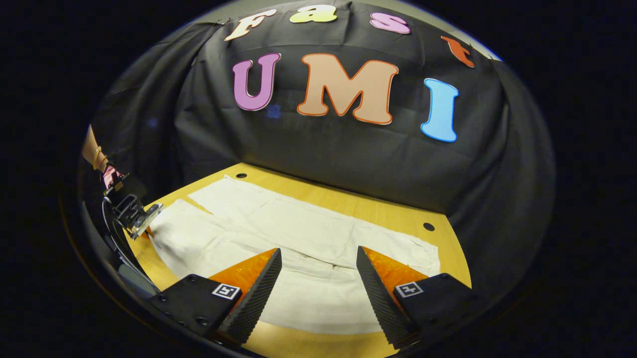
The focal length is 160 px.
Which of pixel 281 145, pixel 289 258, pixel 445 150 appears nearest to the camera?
pixel 289 258

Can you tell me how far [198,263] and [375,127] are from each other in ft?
2.01

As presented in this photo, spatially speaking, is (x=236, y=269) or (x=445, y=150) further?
(x=445, y=150)

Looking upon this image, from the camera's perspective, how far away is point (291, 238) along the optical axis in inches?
13.73

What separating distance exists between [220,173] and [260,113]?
32.7cm

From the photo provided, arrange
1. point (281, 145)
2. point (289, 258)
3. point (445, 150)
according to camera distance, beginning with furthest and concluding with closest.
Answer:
point (281, 145), point (445, 150), point (289, 258)

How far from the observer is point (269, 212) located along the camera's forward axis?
0.42m

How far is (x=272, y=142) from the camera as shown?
1.819ft

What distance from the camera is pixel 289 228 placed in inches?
14.83

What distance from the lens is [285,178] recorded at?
0.62 meters

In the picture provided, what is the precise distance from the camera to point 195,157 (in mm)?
616

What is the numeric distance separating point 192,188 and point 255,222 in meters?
0.32

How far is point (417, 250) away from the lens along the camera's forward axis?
12.84 inches

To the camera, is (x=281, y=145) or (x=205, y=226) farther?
(x=281, y=145)

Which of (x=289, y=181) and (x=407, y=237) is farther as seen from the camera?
(x=289, y=181)

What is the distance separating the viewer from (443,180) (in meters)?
0.44

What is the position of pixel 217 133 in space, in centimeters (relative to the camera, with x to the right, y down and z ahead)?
(-46.5, -25.7, 58.9)

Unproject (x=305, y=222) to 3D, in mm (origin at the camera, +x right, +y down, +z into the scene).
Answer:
(-37, 117, 409)

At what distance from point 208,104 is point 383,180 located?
815mm

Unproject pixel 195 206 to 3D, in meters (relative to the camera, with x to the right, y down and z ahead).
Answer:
(-0.378, 0.082, 0.375)

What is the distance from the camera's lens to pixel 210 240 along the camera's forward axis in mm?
288

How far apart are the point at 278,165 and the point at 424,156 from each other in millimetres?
525

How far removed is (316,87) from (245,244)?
53.7 cm
